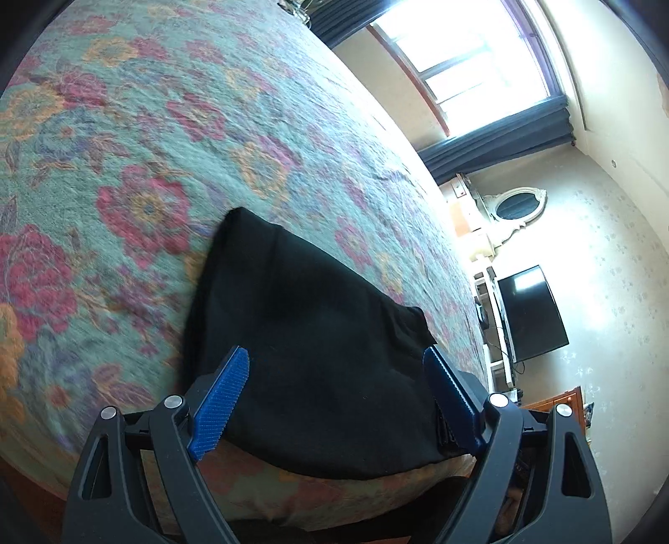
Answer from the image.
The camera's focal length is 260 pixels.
Question: How far is the point at (429, 117) from me, looking through this camera?
Answer: 244 cm

Question: camera to the point at (394, 225) distance pls
Answer: 50 cm

Question: How far apart, point to point, are the point at (468, 350) and the point at (328, 420)?
Answer: 71 cm

Question: Which sits further from the lens, the point at (304, 329) or the point at (468, 350)?
Answer: The point at (468, 350)

Question: Say which is nearer to the lens: the point at (328, 420) or the point at (408, 92).
Answer: The point at (328, 420)

